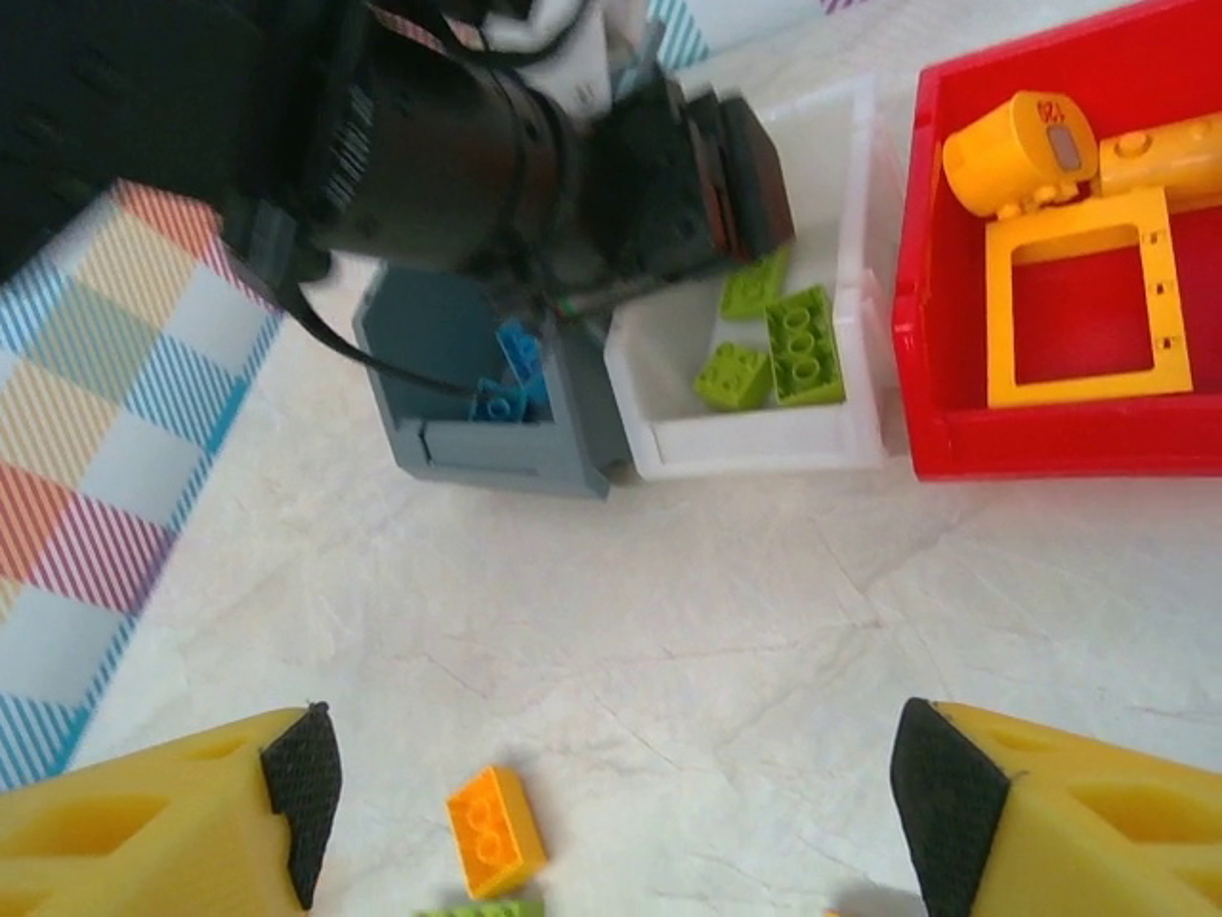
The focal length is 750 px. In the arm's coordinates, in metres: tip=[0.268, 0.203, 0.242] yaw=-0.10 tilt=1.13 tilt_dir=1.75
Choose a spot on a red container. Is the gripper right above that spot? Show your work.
Red container: pixel (1138, 65)
Where the gripper would land: (958, 878)
Gap right in the picture: about 0.151 m
Gap up in the picture: about 0.271 m
Picture right, in the arm's axes = (cos(yaw), sin(yaw)) = (cos(-0.10), sin(-0.10)) = (0.995, -0.100)
Picture up, in the arm's axes = (-sin(yaw), cos(yaw)) = (0.100, 0.995)
Move = gap right * picture right + gap up * picture up = 0.151 * (0.995, -0.100) + 0.271 * (0.100, 0.995) = (0.177, 0.255) m
Target = tip + move = (0.268, 0.203) + (0.177, 0.255) = (0.445, 0.458) m
Distance to move = sqrt(0.177^2 + 0.255^2) = 0.310 m
Lined up (within 0.02 m)? 0.310 >= 0.02, so no
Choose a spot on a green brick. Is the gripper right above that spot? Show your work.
Green brick: pixel (808, 377)
Where the gripper would land: (958, 878)
Gap right in the picture: about -0.009 m
Gap up in the picture: about 0.207 m
Picture right, in the arm's axes = (cos(yaw), sin(yaw)) = (cos(-0.10), sin(-0.10)) = (0.995, -0.100)
Picture up, in the arm's axes = (-sin(yaw), cos(yaw)) = (0.100, 0.995)
Move = gap right * picture right + gap up * picture up = -0.009 * (0.995, -0.100) + 0.207 * (0.100, 0.995) = (0.012, 0.207) m
Target = tip + move = (0.268, 0.203) + (0.012, 0.207) = (0.280, 0.410) m
Distance to move = sqrt(0.012^2 + 0.207^2) = 0.207 m
Lined up (within 0.02 m)? 0.207 >= 0.02, so no
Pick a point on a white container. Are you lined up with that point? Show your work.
White container: pixel (850, 247)
Where the gripper would land: (958, 878)
Gap right in the picture: about 0.030 m, after correcting for the viewing angle (in raw pixels, the point is left of the landing spot)
Gap up in the picture: about 0.221 m
Picture right, in the arm's axes = (cos(yaw), sin(yaw)) = (cos(-0.10), sin(-0.10)) = (0.995, -0.100)
Picture up, in the arm's axes = (-sin(yaw), cos(yaw)) = (0.100, 0.995)
Move = gap right * picture right + gap up * picture up = 0.030 * (0.995, -0.100) + 0.221 * (0.100, 0.995) = (0.052, 0.217) m
Target = tip + move = (0.268, 0.203) + (0.052, 0.217) = (0.320, 0.420) m
Distance to move = sqrt(0.052^2 + 0.217^2) = 0.223 m
Lined up (within 0.02 m)? 0.223 >= 0.02, so no
